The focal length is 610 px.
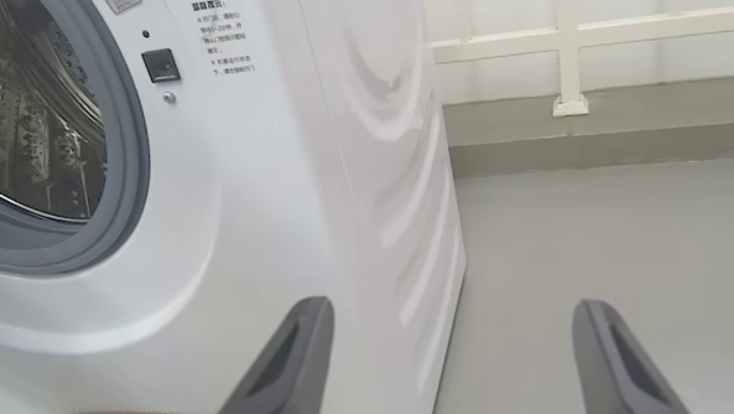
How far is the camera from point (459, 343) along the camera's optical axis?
82.8 centimetres

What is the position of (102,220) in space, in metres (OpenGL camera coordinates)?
(-0.222, -0.013, -0.538)

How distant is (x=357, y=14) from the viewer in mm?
548

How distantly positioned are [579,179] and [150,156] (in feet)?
2.952

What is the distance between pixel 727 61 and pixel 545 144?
464 mm

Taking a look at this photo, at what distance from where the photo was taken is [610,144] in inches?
46.16

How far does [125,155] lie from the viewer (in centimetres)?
49.7

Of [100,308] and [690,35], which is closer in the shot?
[100,308]

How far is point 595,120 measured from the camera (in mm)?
1223

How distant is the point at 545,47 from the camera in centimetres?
125.3

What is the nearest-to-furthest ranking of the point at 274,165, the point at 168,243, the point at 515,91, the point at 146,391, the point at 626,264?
the point at 274,165, the point at 168,243, the point at 146,391, the point at 626,264, the point at 515,91

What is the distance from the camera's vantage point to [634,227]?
3.220 feet

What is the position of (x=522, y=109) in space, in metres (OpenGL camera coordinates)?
(0.349, 0.217, -1.360)

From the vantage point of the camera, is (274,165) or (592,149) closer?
(274,165)

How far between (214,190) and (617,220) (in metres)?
0.768

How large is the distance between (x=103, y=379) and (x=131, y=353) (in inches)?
2.40

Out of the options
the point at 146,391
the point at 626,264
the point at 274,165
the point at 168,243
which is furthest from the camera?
the point at 626,264

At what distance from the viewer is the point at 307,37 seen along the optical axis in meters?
0.442

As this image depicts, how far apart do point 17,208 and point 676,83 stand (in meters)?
1.252

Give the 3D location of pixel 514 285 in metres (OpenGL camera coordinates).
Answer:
(0.228, -0.122, -0.921)

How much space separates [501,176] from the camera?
4.162ft

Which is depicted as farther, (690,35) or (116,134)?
(690,35)

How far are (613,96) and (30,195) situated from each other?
1.126 m
